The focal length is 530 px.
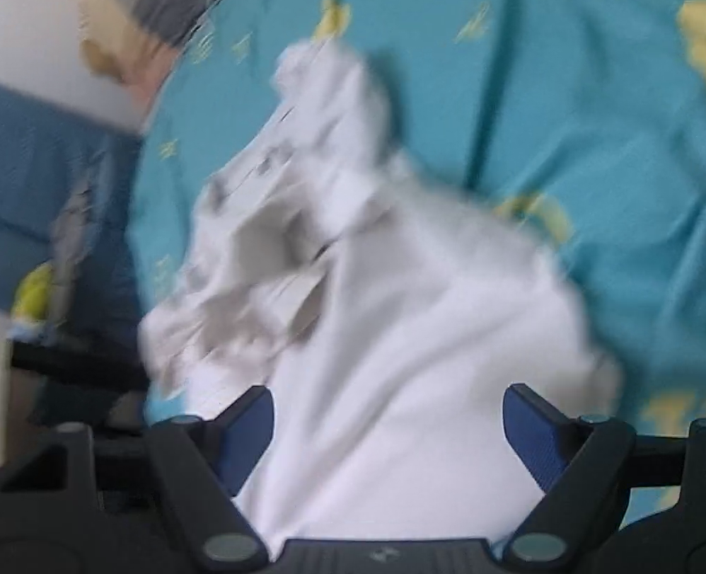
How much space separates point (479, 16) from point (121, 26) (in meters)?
0.850

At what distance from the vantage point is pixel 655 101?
0.711 ft

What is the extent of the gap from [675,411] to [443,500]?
4.15 inches

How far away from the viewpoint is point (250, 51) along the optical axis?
0.585m

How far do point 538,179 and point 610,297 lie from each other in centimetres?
7.3

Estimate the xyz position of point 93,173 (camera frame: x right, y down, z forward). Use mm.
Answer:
(-640, -272, 1152)

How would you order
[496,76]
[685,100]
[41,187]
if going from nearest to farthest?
[685,100], [496,76], [41,187]

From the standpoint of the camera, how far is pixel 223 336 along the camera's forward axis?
273 millimetres

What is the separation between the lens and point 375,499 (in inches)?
9.54

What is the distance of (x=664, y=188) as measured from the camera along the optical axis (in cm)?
18.2

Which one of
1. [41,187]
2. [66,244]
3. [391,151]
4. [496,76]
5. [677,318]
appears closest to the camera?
[677,318]

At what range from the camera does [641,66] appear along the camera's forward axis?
22.9 cm

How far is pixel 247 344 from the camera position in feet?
0.902

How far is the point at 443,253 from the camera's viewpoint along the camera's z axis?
0.230 meters

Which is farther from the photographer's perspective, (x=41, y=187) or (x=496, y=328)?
(x=41, y=187)

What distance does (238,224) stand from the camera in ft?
0.802

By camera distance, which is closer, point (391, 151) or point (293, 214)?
point (293, 214)

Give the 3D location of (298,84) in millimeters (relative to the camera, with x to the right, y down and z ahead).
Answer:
(-41, -147, 361)

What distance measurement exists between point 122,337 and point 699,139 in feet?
4.062

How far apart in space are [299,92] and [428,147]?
11.4cm

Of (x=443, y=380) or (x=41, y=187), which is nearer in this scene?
(x=443, y=380)

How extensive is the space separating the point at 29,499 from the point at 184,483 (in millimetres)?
24

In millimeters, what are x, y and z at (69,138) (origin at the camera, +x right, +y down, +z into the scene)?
(-763, -388, 1216)
